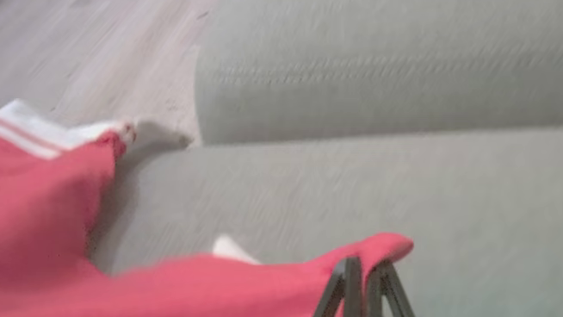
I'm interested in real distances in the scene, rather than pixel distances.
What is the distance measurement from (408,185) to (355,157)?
3.6 centimetres

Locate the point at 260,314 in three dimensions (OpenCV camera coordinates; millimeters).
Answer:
(-8, 52, 140)

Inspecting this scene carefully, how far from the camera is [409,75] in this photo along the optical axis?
32.5cm

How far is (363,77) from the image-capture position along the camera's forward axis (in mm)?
340

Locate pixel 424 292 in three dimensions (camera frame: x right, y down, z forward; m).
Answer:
(0.052, 0.048, 0.144)

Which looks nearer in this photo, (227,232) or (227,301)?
(227,301)

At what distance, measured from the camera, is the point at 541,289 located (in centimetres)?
13.1

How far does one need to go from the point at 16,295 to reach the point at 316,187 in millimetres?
133

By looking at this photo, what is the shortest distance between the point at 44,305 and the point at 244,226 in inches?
3.29

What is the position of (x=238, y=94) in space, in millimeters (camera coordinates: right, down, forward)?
(-34, -53, 388)

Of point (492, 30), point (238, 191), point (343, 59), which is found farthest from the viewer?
point (343, 59)

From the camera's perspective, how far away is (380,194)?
0.190 meters

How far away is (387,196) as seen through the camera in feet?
0.614

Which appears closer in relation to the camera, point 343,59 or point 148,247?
point 148,247

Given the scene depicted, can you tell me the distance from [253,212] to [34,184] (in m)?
0.110

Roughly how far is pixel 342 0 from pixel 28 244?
0.927ft

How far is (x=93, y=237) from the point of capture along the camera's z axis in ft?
0.755

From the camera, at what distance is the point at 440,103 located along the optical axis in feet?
1.049

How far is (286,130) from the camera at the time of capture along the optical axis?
378mm

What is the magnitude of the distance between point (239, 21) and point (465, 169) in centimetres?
27.9

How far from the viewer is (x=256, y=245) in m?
0.187

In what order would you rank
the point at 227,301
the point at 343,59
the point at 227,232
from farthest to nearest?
the point at 343,59
the point at 227,232
the point at 227,301

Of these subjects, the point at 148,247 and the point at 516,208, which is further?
the point at 148,247
